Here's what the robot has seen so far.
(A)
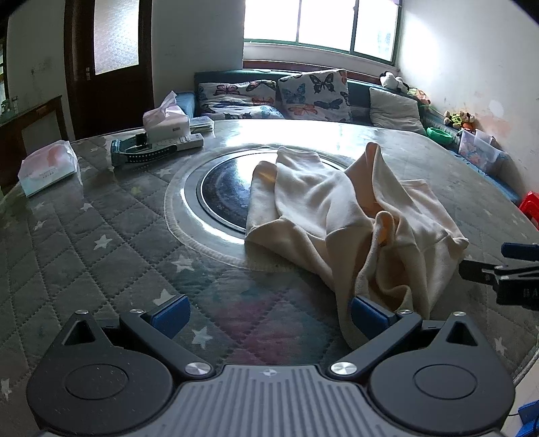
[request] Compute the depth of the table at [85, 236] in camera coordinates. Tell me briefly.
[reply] 238mm from the camera.
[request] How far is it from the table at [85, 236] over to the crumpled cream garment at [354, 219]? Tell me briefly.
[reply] Looks like 292mm.
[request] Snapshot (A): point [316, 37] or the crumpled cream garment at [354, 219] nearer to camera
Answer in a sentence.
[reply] The crumpled cream garment at [354, 219] is closer to the camera.
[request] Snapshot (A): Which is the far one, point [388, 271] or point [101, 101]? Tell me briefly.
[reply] Point [101, 101], I'd say.
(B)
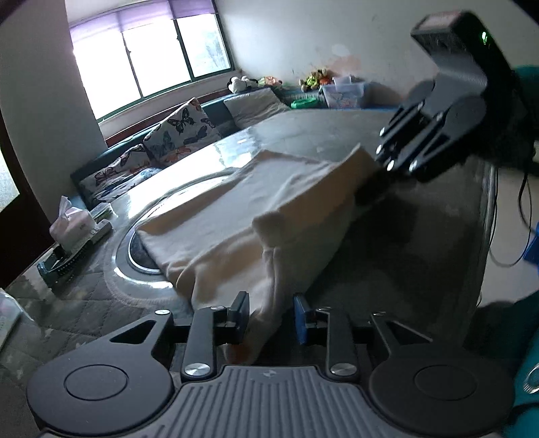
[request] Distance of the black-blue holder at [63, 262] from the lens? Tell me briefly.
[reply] Approximately 304mm.
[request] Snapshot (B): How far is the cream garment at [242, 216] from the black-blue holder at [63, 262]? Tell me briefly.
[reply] Looks like 313mm.
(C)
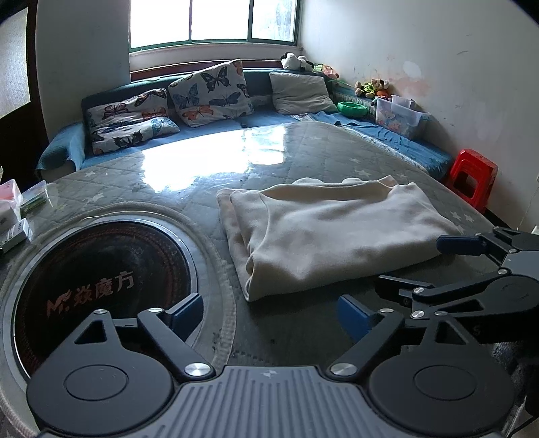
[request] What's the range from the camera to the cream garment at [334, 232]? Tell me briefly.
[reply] Roughly 235mm from the viewpoint.
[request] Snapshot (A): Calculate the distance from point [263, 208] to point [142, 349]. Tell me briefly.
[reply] Approximately 227mm.
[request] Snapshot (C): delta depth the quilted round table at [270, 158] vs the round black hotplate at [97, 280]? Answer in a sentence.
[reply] The quilted round table at [270, 158] is 214mm farther back.
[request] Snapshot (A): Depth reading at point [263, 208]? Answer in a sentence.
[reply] That's 285mm.
